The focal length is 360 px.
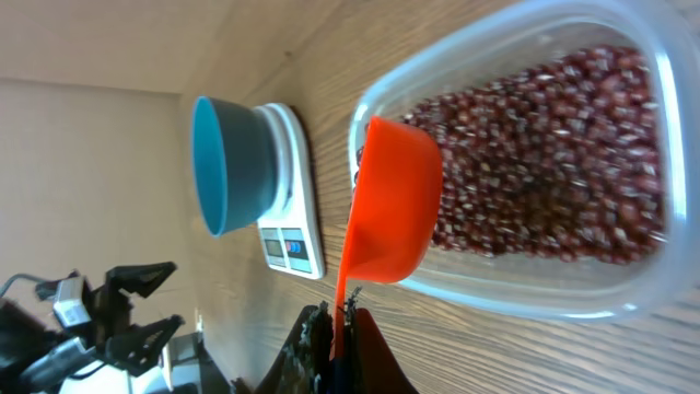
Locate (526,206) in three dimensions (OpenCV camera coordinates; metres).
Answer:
(0.090, 0.005, 0.177)

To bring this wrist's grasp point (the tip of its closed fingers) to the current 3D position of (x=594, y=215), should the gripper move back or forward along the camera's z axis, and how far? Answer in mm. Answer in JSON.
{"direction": "forward", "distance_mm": 55}

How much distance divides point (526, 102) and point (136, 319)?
123.3 centimetres

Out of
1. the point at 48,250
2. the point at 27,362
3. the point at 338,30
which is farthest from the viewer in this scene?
the point at 48,250

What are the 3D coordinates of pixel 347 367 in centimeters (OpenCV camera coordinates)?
(0.0, 3.6, 7.3)

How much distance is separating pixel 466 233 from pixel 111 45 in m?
0.815

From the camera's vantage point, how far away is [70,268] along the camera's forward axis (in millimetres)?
980

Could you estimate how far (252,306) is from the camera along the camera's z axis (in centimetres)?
66.5

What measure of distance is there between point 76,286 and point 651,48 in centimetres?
52.5

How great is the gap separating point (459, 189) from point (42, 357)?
1.763ft

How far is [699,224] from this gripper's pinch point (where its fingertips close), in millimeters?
107

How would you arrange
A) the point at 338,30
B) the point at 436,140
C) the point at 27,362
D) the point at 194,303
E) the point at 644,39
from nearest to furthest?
1. the point at 644,39
2. the point at 436,140
3. the point at 338,30
4. the point at 27,362
5. the point at 194,303

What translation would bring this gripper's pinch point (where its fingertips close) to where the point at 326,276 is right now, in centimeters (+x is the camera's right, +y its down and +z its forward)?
(-2.4, 5.9, 31.9)

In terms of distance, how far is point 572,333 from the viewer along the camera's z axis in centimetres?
19.0

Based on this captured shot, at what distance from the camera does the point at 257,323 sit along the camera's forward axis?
64.8 cm

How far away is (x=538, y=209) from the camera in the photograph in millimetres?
173

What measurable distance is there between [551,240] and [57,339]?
0.554m

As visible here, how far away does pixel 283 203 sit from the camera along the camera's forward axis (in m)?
0.421

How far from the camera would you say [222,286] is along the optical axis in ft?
2.797

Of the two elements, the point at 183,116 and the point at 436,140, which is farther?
the point at 183,116

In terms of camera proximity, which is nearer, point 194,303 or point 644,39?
point 644,39

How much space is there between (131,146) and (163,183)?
13.9 cm

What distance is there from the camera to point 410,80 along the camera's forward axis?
0.181m

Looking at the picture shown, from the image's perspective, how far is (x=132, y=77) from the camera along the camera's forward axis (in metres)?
0.889

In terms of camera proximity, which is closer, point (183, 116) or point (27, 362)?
point (27, 362)

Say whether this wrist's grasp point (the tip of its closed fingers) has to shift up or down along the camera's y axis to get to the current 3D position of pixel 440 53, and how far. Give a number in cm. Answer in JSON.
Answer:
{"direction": "up", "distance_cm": 9.8}

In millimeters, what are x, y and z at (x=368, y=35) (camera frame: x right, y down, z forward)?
(18, -140, 311)
